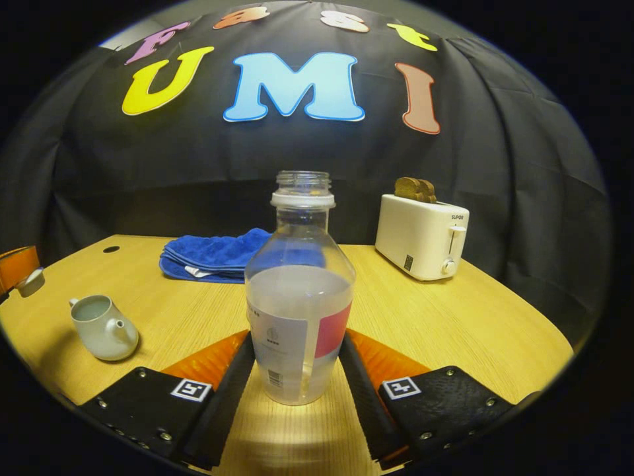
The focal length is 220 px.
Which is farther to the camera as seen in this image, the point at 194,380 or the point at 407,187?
the point at 407,187

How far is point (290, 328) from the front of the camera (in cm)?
9.1

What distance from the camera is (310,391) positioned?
11.6 centimetres

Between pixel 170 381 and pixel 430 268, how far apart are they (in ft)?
1.372

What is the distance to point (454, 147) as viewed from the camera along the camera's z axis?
512 millimetres

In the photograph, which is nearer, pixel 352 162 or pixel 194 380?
pixel 194 380

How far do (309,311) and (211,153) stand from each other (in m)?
0.568

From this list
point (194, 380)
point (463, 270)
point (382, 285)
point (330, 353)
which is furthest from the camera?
point (463, 270)

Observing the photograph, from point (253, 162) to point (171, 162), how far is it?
26.4 centimetres

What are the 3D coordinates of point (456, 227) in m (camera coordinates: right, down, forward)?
(0.262, -0.023, 0.336)

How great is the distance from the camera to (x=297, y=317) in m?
0.090

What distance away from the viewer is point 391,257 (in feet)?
1.513

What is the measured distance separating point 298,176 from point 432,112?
0.679 metres

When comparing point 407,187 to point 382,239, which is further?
point 382,239

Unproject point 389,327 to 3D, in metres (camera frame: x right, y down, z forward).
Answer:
(0.100, 0.133, 0.247)

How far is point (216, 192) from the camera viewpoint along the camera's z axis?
52.0 cm

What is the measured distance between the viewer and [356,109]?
46.8cm

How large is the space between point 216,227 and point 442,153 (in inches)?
28.41

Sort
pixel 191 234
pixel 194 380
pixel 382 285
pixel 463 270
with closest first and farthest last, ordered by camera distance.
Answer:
pixel 194 380 < pixel 382 285 < pixel 463 270 < pixel 191 234

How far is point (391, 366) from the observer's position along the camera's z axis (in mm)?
88

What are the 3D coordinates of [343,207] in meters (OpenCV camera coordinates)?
(0.069, -0.091, 0.549)

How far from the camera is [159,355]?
0.496 feet

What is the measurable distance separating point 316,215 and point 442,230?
13.14 inches
